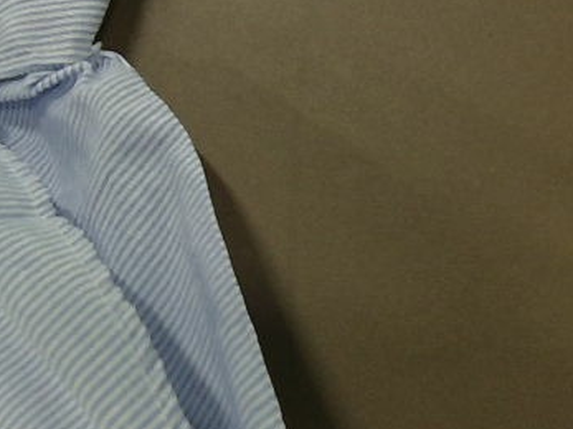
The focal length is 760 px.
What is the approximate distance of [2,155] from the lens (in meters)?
0.23

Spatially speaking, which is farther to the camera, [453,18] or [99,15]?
[99,15]

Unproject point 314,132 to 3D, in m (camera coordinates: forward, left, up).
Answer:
(0.221, -0.008, 0.023)

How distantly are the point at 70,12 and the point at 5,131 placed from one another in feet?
0.15

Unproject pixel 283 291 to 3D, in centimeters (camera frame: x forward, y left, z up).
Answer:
(21.5, 0.1, -2.2)

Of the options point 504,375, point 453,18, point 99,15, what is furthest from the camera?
point 99,15

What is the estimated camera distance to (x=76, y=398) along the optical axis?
0.615ft

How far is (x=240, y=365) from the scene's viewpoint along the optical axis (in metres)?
0.18

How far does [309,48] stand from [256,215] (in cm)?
5.1

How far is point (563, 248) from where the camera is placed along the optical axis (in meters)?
0.20

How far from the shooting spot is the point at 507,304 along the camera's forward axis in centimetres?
19.9

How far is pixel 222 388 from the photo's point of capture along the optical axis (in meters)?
0.19

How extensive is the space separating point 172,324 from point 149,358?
0.77 inches

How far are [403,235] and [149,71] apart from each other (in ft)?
0.31

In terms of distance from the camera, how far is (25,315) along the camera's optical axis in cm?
19.9

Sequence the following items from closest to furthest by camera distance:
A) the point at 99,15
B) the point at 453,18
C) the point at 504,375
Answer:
the point at 504,375 < the point at 453,18 < the point at 99,15

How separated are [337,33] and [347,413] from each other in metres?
0.11

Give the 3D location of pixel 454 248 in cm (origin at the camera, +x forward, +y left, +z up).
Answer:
(20.5, -4.4, -0.9)

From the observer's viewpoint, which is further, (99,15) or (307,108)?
(99,15)

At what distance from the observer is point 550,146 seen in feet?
0.67

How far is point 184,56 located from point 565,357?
137 mm

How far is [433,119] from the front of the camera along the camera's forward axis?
212 millimetres

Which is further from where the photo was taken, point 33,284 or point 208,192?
point 208,192
